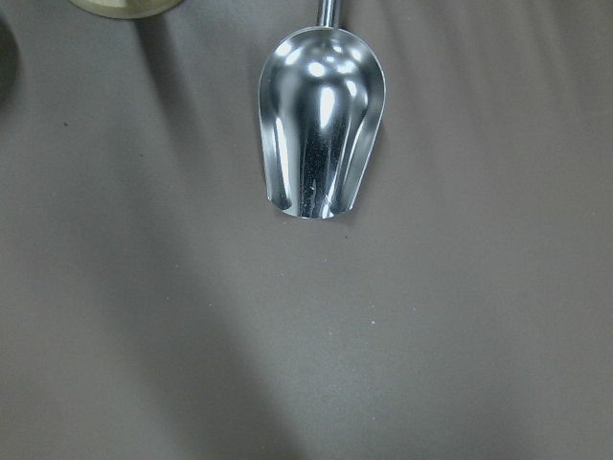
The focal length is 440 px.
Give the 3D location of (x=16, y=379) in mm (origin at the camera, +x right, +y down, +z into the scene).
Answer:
(-246, 128, 372)

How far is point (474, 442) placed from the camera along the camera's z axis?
0.40 meters

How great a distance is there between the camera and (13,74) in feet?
1.17

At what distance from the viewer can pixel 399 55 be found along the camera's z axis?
1.235ft

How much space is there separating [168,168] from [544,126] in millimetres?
328

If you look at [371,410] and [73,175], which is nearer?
[73,175]

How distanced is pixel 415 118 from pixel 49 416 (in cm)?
40.3

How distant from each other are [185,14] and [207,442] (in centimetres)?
36.3

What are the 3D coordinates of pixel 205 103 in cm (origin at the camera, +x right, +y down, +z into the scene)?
(-8.5, -10.4, 36.8)

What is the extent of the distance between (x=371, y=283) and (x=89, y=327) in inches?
9.55

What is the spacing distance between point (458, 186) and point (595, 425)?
0.853ft

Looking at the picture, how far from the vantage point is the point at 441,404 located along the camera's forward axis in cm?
39.9

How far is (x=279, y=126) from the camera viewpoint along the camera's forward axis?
35.2cm

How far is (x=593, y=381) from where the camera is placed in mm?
408

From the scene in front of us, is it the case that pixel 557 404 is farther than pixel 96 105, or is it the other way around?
pixel 557 404

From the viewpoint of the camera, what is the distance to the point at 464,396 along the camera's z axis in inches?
15.74

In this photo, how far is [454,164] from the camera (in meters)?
0.39

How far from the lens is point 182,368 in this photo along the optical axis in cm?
38.1

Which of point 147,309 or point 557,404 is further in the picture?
point 557,404

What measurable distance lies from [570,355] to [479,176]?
0.18 meters

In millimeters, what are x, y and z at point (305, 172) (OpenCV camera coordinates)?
(-2, -46, 359)
